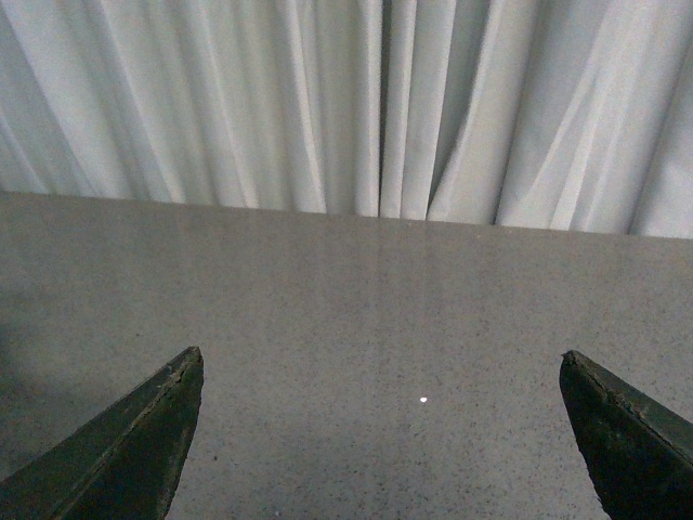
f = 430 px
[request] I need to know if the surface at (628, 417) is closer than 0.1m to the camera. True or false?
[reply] True
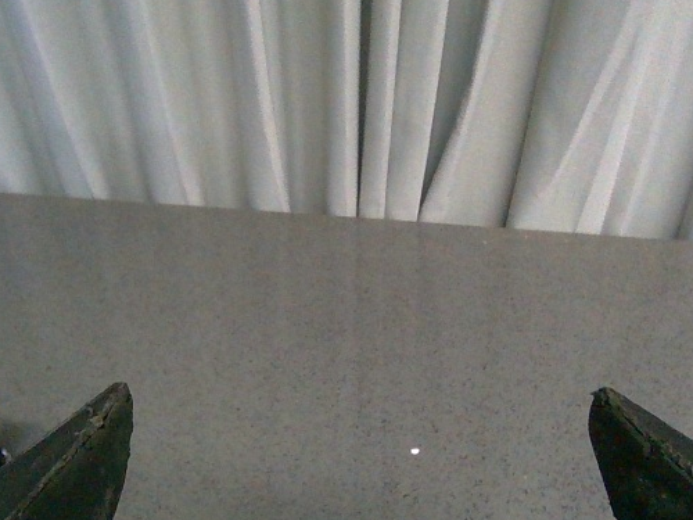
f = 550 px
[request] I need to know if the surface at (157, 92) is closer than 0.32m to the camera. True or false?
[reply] False
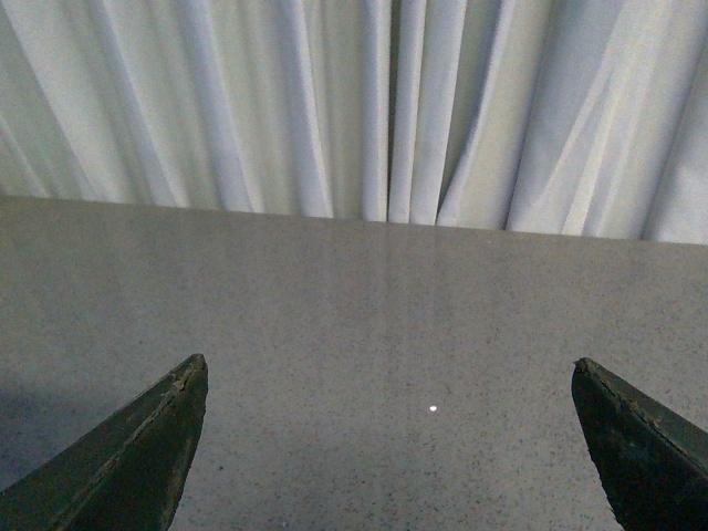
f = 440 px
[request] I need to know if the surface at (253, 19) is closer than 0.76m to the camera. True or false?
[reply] True
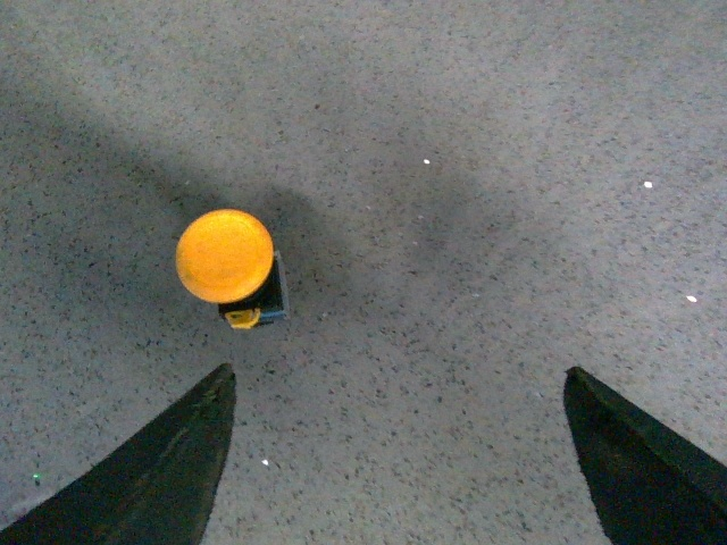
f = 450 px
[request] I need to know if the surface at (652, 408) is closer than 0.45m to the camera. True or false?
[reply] True
